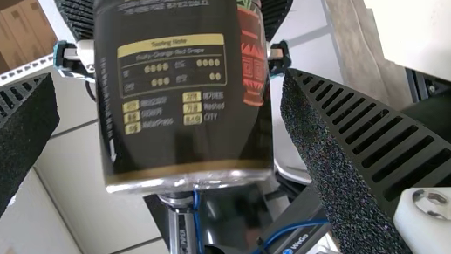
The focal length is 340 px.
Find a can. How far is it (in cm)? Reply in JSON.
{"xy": [184, 87], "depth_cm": 10.4}
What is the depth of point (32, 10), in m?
1.157
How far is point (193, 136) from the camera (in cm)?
10.1
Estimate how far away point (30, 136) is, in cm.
10.0
